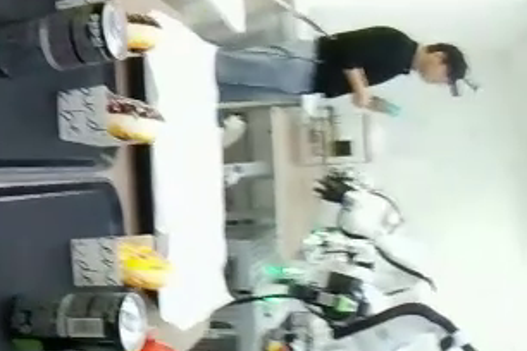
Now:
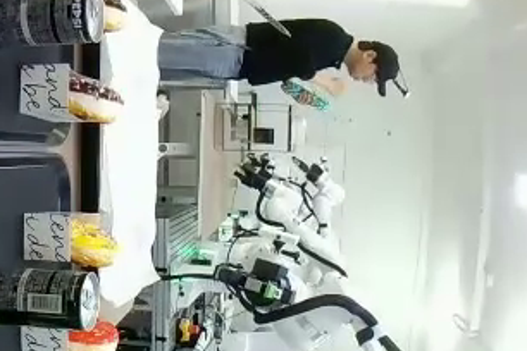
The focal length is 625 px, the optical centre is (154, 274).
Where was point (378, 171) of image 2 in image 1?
[460, 176]
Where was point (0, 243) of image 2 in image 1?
[47, 270]
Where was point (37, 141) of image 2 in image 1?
[80, 167]
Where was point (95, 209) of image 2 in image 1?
[150, 231]
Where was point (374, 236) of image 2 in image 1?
[462, 243]
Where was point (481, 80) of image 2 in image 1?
out of view
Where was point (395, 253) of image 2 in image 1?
[484, 259]
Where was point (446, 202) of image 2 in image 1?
out of view
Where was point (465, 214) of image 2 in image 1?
out of view
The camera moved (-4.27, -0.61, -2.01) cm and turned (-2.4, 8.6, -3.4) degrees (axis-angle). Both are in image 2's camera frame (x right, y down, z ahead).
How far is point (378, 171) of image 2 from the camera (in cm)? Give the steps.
In image 1: (460, 176)
Lens distortion: too large to triangulate
Depth: about 467.5 cm
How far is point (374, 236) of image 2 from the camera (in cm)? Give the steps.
In image 1: (462, 243)
Lens distortion: too large to triangulate
Depth: about 476.2 cm
